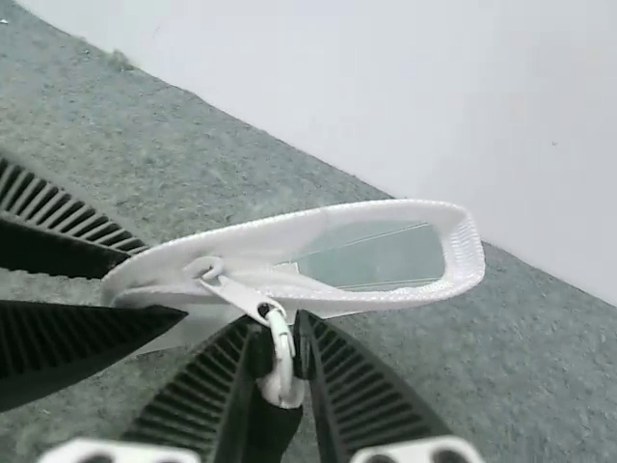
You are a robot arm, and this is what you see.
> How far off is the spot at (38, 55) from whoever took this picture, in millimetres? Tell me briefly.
About 477 mm.
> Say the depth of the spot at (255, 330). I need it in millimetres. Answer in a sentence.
The depth is 122 mm.
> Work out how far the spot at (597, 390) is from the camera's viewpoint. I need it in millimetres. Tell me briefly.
356 mm or so.
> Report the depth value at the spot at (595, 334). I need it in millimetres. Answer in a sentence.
It's about 406 mm away.
